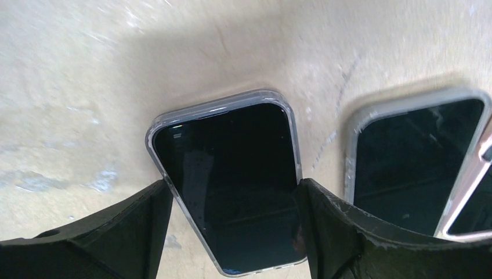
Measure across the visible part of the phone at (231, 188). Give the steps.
Physical size ≈ 7.5 cm
Opposite edges: (178, 202), (300, 170)
Apparent size = √((300 − 178)² + (202 − 170)²) = 126 px
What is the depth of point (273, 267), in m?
0.200
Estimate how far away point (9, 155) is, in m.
0.128
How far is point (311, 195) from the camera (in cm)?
12.2
